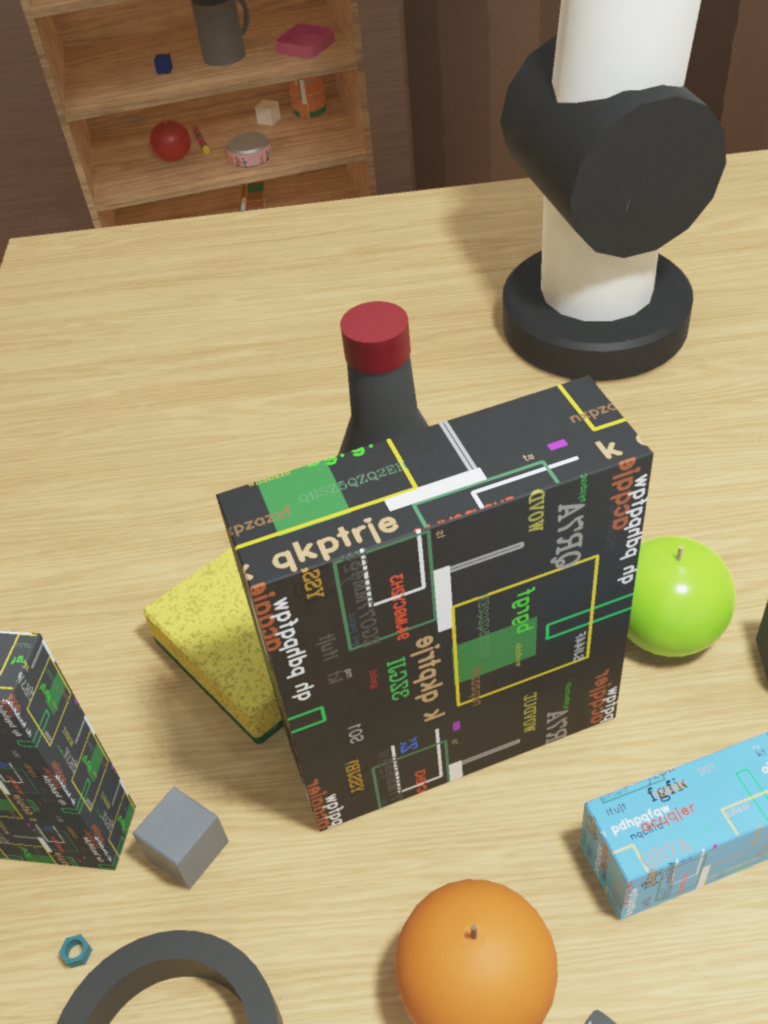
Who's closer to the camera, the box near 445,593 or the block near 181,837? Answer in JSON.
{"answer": "box"}
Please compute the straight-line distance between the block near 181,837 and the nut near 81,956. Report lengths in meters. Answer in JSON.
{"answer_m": 0.071}
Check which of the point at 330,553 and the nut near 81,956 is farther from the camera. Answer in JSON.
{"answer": "nut near 81,956"}
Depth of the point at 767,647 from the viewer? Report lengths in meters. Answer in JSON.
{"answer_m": 0.570}
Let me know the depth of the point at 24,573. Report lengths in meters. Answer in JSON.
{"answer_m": 0.679}
